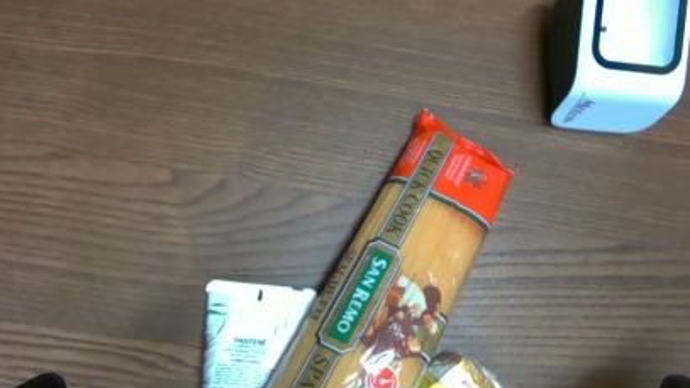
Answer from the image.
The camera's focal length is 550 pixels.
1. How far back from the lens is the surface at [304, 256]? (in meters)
0.401
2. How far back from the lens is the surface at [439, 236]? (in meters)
0.373
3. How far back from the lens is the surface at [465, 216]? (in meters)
0.383
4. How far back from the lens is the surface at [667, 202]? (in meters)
0.452
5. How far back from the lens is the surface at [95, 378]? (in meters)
0.360
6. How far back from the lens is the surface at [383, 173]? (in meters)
0.427
